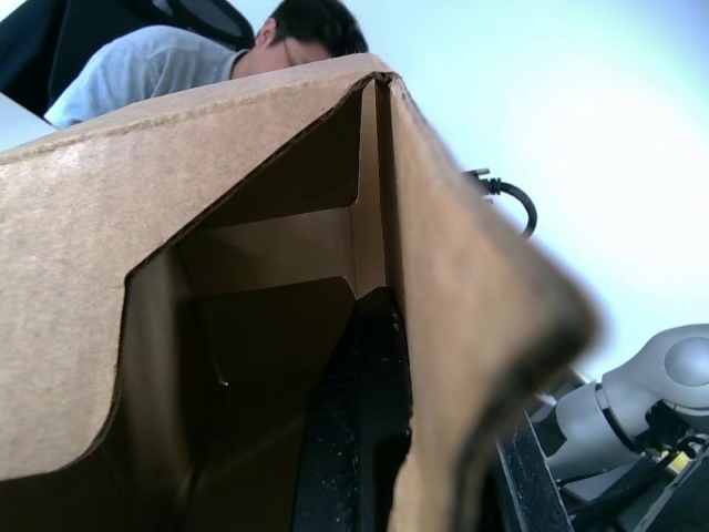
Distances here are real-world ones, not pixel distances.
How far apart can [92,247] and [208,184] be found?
16mm

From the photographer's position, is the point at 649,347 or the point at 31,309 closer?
the point at 31,309

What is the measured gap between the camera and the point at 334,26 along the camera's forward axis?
0.87 meters

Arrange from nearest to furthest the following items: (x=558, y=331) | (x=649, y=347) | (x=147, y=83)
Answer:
(x=558, y=331) < (x=649, y=347) < (x=147, y=83)

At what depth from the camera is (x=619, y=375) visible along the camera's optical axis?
337 mm

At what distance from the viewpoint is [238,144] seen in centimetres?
5.3

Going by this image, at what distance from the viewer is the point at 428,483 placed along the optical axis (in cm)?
6.1

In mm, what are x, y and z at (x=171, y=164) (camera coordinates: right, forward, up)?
(-22, 53, 12)

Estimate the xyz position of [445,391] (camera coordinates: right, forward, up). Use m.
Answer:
(0.012, 0.056, -0.016)

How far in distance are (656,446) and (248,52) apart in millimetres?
913

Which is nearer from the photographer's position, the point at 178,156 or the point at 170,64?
the point at 178,156

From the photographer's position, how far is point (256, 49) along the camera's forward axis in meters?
0.88

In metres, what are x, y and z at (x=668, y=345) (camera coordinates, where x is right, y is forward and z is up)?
(0.230, 0.316, -0.059)

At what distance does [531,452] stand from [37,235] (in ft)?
0.23

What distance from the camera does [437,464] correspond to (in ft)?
0.20

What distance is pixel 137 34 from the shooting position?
2.706 feet

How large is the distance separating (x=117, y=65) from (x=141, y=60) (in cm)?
4.2

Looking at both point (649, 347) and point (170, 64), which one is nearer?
point (649, 347)

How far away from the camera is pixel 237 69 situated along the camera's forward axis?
86.8cm

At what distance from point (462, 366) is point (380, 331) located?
22 millimetres

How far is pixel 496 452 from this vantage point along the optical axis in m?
0.06

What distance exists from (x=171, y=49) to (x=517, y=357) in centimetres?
96.9

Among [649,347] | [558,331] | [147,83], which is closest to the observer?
[558,331]
